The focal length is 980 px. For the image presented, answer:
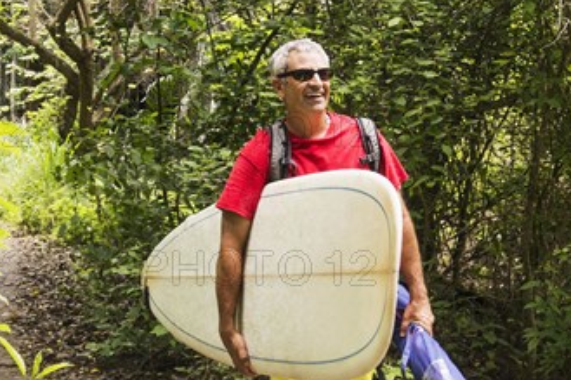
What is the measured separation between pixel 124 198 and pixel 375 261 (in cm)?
317

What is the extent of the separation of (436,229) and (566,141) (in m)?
0.99

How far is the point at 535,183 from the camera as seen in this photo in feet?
16.7

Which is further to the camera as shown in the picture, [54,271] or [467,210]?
[54,271]

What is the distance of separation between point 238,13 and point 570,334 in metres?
2.66

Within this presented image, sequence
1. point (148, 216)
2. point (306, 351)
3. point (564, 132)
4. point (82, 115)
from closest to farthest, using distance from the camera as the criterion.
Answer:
point (306, 351)
point (564, 132)
point (148, 216)
point (82, 115)

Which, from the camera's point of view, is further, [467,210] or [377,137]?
[467,210]

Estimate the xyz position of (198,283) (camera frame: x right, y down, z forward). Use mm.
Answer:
(-333, 360, 3786)

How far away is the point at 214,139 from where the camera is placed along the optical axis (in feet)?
18.8

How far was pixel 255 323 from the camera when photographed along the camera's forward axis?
3224 mm

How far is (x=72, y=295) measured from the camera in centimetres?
755

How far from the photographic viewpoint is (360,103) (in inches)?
207

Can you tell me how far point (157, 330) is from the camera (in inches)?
209

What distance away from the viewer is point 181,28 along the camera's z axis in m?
5.66

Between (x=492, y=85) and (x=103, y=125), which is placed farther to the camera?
(x=103, y=125)

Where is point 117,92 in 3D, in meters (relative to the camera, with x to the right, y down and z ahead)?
(-1.78, -1.03, 10.45)

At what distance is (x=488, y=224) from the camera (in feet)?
17.9

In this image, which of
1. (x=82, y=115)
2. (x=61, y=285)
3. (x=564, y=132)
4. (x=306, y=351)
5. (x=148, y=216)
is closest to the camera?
(x=306, y=351)

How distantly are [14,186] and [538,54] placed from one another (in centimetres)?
714

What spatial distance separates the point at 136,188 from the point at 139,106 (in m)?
1.56

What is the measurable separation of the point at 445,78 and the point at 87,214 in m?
3.78

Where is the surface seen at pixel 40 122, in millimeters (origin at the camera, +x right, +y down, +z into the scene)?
(-3282, -909, 13243)

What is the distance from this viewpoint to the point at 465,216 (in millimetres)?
5523
